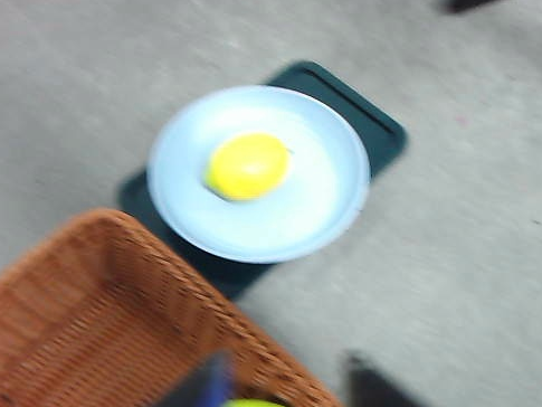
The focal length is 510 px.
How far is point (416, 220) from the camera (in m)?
0.482
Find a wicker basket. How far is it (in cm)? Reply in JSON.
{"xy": [43, 331], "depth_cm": 42.0}
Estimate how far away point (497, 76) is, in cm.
56.7
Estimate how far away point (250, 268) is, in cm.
45.6
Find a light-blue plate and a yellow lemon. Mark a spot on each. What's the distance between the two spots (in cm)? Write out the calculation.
Light-blue plate: at (311, 208), depth ≈ 48.1 cm
Yellow lemon: at (247, 166), depth ≈ 44.6 cm
Difference in the image plane ≈ 6.7 cm
Depth difference = 48.1 − 44.6 = 3.5 cm
Distance = √(difference in the image plane² + depth difference²) = √(6.7² + 3.5²) = 7.6 cm
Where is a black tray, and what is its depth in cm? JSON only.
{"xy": [355, 106], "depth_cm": 54.1}
